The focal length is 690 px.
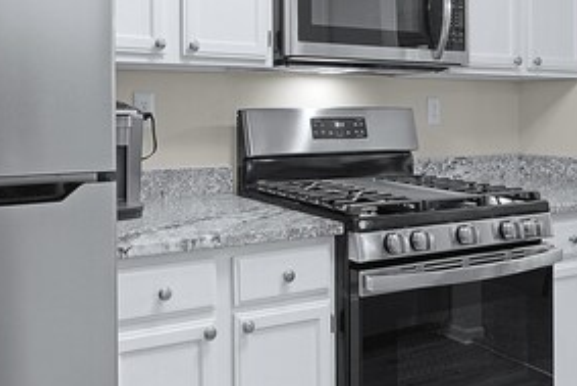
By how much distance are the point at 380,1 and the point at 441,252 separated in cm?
88

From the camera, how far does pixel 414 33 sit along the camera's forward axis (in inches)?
96.0

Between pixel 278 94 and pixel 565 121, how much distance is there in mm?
1403

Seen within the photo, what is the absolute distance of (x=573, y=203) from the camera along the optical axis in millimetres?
2491

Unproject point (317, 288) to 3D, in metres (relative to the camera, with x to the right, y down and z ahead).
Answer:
(0.07, 0.26, 1.94)

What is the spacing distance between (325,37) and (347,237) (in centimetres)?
69

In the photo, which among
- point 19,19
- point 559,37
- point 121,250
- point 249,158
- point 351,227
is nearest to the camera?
point 19,19

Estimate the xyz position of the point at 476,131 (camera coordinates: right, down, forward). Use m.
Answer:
(0.84, -0.29, 3.25)

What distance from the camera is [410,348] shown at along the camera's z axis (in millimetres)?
2053

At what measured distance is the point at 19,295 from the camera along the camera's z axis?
119cm

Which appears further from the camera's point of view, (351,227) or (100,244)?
(351,227)

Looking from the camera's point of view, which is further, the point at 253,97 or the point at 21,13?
the point at 253,97

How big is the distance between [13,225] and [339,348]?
42.2 inches

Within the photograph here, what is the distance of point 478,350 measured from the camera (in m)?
2.22

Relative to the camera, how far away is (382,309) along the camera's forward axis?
6.48ft

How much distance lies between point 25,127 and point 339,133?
1.62m

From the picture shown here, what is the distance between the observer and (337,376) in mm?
1987

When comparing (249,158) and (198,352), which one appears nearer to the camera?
(198,352)

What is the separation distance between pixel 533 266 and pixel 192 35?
127 cm

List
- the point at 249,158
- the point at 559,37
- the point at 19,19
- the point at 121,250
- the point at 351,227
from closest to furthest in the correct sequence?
1. the point at 19,19
2. the point at 121,250
3. the point at 351,227
4. the point at 249,158
5. the point at 559,37

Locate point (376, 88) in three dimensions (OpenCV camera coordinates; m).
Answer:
(0.35, -0.43, 2.86)

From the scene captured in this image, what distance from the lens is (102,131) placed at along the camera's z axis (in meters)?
1.27

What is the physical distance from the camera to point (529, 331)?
2351 mm
